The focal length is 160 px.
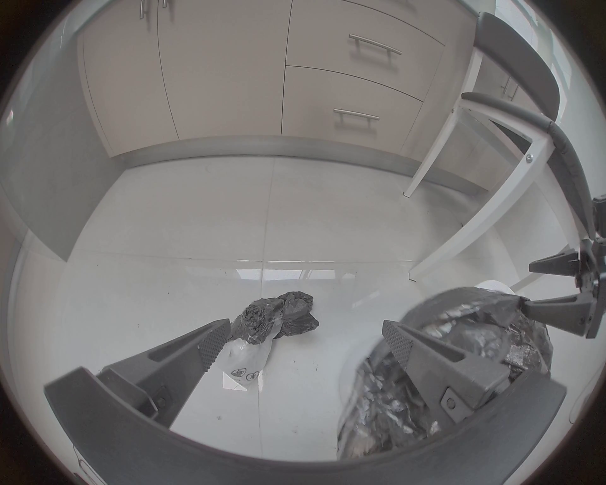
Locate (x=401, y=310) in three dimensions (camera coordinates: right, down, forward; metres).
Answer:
(0.231, 0.158, 0.331)

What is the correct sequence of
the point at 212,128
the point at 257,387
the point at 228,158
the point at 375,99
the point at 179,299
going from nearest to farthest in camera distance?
the point at 257,387 → the point at 179,299 → the point at 375,99 → the point at 212,128 → the point at 228,158

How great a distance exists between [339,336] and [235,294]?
8.85 inches

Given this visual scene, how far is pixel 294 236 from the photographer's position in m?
0.408

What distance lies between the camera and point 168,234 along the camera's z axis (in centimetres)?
36.2

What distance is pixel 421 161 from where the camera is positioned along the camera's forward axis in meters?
0.586

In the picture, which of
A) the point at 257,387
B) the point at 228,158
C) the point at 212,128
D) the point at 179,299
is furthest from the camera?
the point at 228,158

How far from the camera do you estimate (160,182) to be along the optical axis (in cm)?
46.6

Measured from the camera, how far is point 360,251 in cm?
40.7

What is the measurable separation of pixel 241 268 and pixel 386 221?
0.438 metres

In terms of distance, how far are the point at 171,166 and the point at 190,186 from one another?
0.713ft

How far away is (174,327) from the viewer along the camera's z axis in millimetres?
251

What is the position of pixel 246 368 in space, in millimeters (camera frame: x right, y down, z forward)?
(-84, 185, 197)

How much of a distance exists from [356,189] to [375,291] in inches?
14.35

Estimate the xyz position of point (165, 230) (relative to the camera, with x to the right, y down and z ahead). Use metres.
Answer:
(-0.378, -0.034, 0.366)

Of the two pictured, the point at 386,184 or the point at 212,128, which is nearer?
the point at 212,128

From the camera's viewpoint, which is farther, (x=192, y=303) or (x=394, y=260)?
(x=394, y=260)

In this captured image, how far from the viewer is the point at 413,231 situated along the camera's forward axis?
47.4 centimetres

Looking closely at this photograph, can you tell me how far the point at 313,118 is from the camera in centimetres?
44.1

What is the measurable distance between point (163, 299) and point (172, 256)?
10.6 centimetres

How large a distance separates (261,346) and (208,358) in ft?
0.573

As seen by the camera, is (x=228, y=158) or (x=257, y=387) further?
(x=228, y=158)

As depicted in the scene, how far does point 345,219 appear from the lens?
0.460 metres
